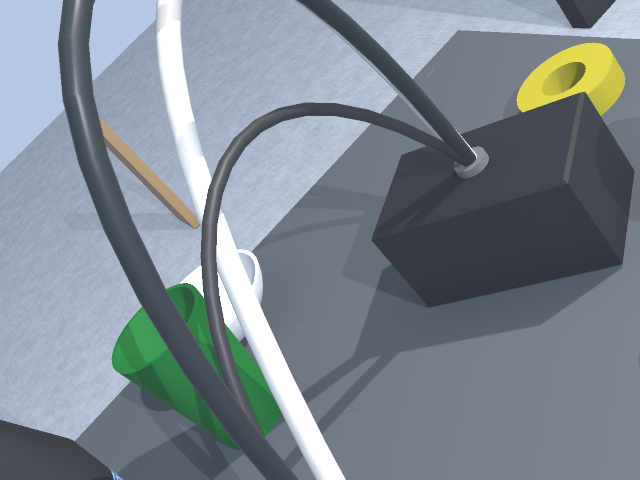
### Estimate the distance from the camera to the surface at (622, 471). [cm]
Roughly 42.4 centimeters.

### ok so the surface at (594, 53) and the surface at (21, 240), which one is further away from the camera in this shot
The surface at (21, 240) is the more distant one.

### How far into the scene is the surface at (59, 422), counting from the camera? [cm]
258.5 centimeters, roughly.

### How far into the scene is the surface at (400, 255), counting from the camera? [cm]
Roughly 55.7 centimeters.

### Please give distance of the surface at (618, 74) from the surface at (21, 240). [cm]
It's about 353.0 centimeters.

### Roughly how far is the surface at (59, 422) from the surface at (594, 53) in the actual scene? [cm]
roughly 222.8 centimeters

